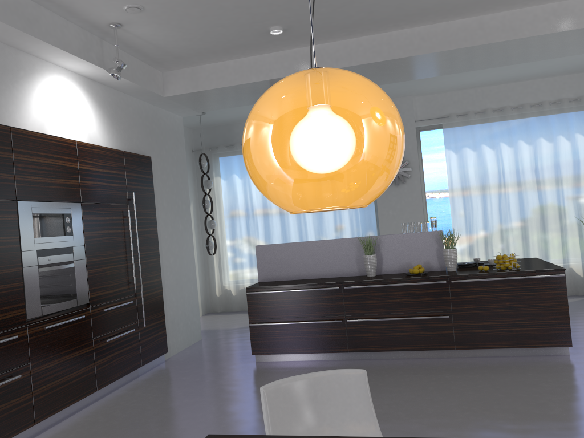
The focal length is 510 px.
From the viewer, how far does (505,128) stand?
8.20 metres

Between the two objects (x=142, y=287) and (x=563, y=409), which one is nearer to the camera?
(x=563, y=409)

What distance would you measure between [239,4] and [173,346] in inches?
163

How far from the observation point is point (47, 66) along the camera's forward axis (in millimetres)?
4628

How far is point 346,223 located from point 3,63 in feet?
19.5

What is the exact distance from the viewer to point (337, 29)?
17.4 feet

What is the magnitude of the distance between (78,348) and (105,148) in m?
2.03

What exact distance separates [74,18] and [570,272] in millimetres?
7727

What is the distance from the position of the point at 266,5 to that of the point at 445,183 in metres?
5.14

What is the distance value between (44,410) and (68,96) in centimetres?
285

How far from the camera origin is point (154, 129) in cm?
647

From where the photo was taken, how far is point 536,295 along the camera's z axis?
4.97 m

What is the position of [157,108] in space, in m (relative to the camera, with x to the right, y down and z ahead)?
(-1.75, -1.44, 6.59)

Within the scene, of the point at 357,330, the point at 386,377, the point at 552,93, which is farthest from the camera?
the point at 552,93

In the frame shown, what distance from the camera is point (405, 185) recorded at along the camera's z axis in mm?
8528

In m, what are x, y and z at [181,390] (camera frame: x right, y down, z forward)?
(-1.08, 1.67, 4.91)

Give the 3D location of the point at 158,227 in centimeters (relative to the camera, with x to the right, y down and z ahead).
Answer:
(-167, 11, 634)

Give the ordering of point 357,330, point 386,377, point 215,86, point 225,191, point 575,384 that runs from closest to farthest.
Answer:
point 575,384, point 386,377, point 357,330, point 215,86, point 225,191

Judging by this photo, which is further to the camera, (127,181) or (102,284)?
(127,181)

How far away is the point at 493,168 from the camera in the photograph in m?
8.26

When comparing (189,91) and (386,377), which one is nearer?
(386,377)

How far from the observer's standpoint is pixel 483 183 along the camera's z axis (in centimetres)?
830

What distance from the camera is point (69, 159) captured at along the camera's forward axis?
186 inches
